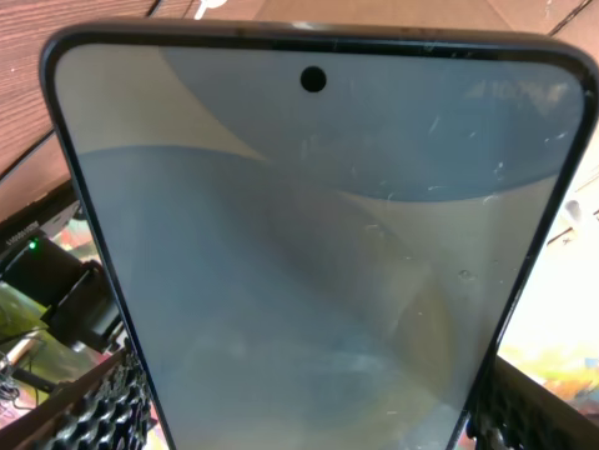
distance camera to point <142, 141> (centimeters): 6.5
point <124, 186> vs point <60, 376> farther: point <60, 376>
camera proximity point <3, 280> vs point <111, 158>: point <111, 158>
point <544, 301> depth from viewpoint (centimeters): 104.8
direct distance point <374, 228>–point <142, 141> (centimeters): 4.0
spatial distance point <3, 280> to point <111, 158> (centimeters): 47.3
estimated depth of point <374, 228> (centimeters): 7.0
